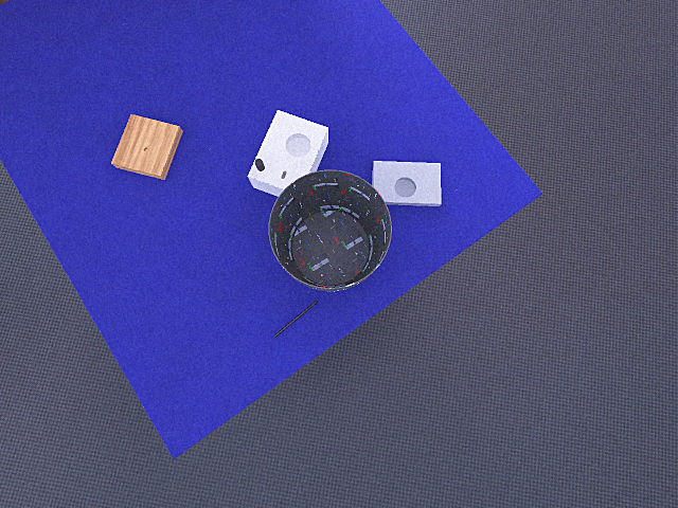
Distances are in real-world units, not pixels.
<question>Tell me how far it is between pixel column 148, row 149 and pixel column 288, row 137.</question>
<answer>0.232 metres</answer>
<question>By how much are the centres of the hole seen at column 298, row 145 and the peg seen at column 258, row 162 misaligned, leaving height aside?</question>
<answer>0.068 metres</answer>
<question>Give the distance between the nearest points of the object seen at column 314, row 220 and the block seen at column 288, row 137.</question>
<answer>0.010 metres</answer>
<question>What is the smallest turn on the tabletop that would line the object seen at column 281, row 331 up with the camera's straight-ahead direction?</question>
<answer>46°</answer>
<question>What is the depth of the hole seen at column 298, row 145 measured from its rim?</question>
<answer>0.013 metres</answer>
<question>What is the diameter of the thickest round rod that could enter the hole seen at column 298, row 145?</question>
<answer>0.040 metres</answer>
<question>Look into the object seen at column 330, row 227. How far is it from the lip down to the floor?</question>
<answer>0.117 metres</answer>
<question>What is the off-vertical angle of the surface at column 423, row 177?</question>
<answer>90°</answer>
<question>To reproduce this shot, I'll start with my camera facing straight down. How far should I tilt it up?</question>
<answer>12°</answer>
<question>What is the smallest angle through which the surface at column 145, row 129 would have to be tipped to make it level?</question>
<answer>0°</answer>
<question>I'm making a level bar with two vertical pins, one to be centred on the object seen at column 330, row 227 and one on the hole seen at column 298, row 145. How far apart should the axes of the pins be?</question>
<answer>0.161 metres</answer>
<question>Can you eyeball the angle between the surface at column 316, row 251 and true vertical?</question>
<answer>90°</answer>
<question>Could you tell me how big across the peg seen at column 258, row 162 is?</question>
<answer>0.012 metres</answer>
